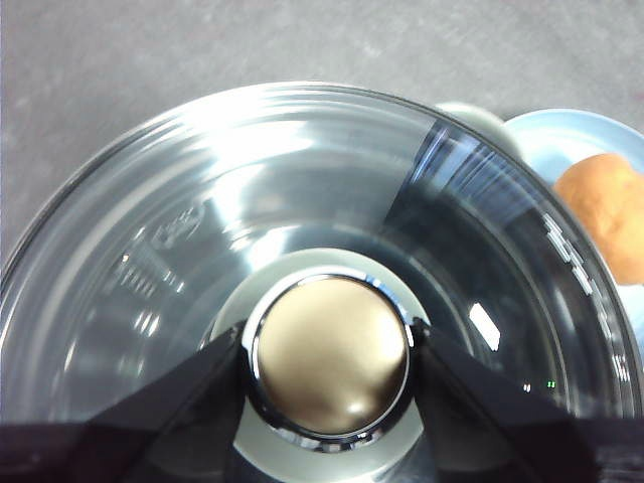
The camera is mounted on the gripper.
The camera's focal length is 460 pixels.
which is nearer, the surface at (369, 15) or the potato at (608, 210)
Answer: The potato at (608, 210).
